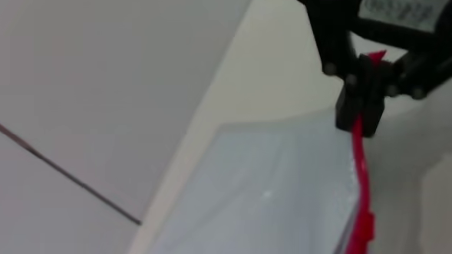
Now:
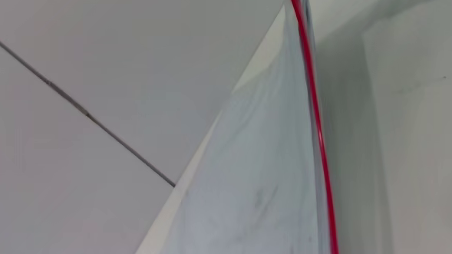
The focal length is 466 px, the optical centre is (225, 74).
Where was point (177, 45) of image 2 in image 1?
[133, 49]
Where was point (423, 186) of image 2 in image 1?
out of view
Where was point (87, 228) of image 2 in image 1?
out of view
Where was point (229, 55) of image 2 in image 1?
[192, 57]
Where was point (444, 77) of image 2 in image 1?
out of view
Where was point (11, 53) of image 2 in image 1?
out of view
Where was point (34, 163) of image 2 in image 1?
out of view
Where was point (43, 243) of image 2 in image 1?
out of view
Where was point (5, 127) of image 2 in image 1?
out of view
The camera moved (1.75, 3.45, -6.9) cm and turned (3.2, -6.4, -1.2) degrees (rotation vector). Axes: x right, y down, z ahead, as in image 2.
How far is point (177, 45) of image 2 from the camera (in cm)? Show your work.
Same point in image 1: (133, 49)
Lens distortion: small
With the camera's turn undone = (133, 49) rotated by (-3.2, 6.4, 1.2) degrees = (186, 74)
Disparity in y = 74 − 45 = 29 px
Pixels from centre = 74 − 74 = 0 px
Depth = (focal length × move down − pixels from centre × move ahead) / disparity = (466 × 3.45 − 0 × (-6.9)) / 29 = (1607.7 − 0) / 29 = 1607.7 / 29 = 55.4 cm
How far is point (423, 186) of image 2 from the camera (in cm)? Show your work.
Same point in image 1: out of view, so can't triangulate
Depth ≈ 24.7 cm
